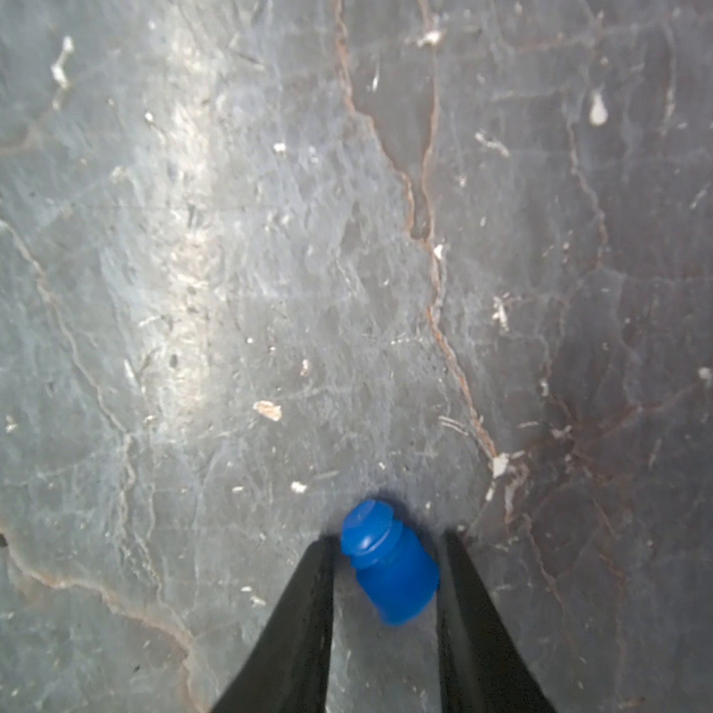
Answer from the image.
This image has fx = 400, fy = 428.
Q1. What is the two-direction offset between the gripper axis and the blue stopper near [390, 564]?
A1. Right by 0.2 centimeters, up by 0.9 centimeters

